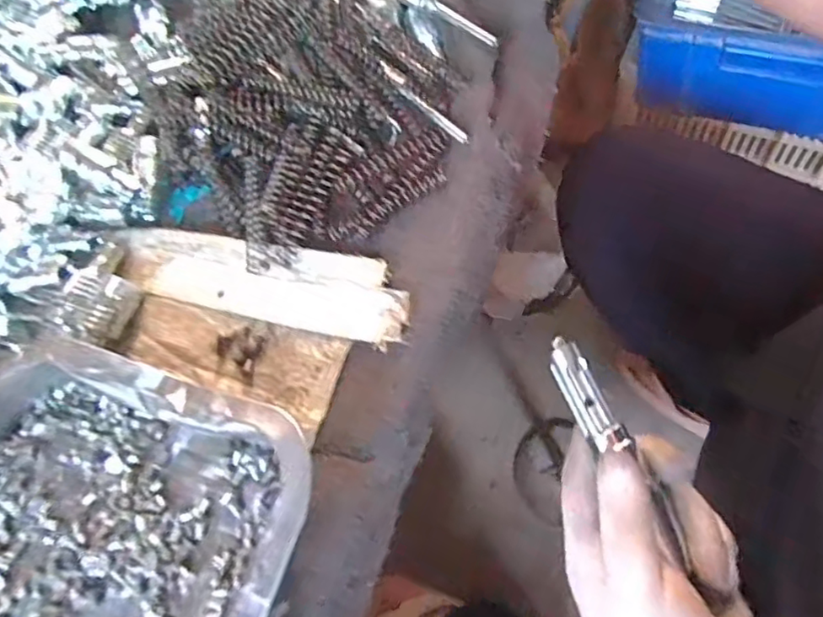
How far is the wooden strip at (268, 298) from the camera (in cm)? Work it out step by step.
Edges: (122, 247), (409, 309)
Physical span ≈ 16.5 cm
Span in pixels = √((409 − 122)² + (309 − 247)²) = 294 px
Focal length ≈ 600 px
Distance from the camera = focal length × physical span ÷ span in pixels = 600 × 16.5 ÷ 294 = 33.7 cm
